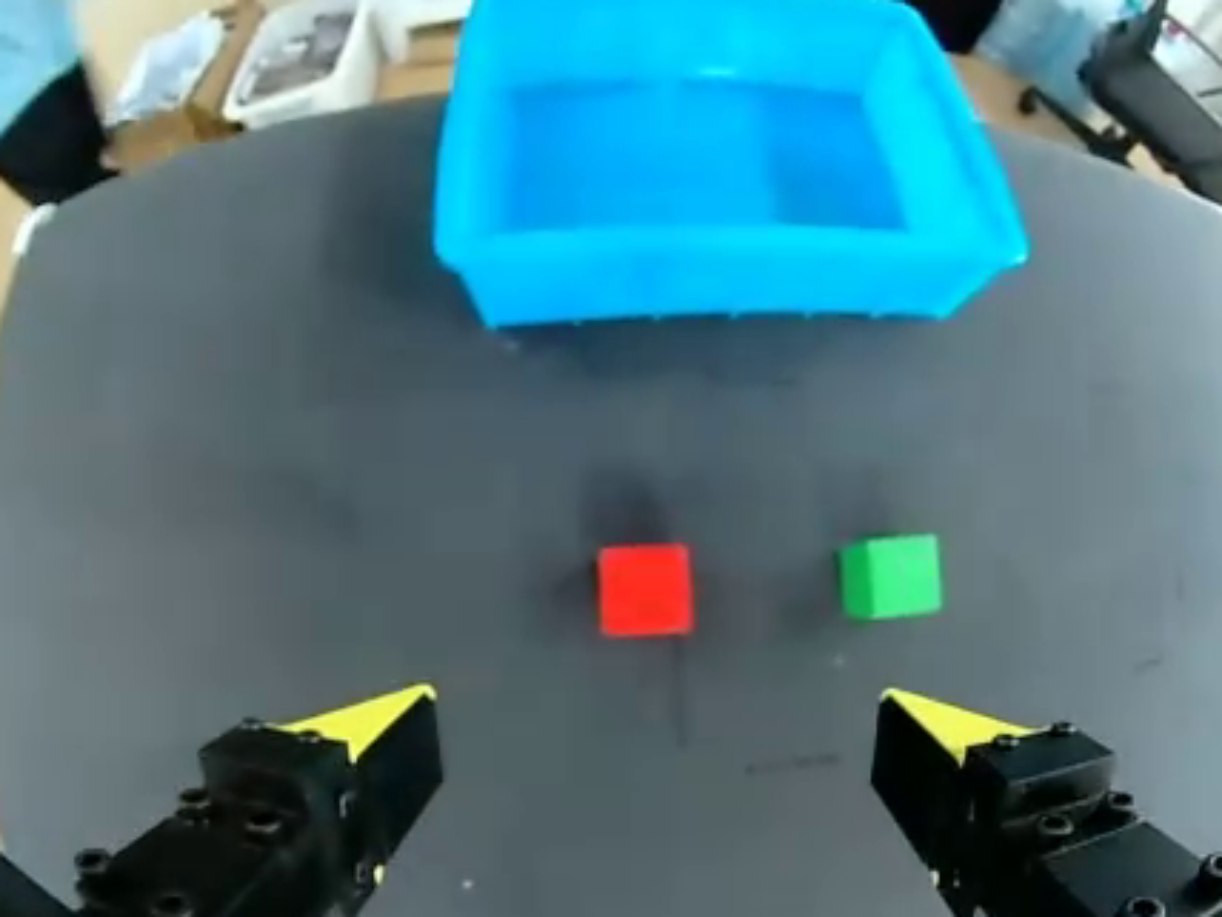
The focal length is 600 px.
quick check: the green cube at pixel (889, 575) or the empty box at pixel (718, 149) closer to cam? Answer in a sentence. Looking at the green cube at pixel (889, 575) and the empty box at pixel (718, 149), what sits nearer the lens is the green cube.
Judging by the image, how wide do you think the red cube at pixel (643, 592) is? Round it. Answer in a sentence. The real width of the red cube at pixel (643, 592) is roughly 3 centimeters.
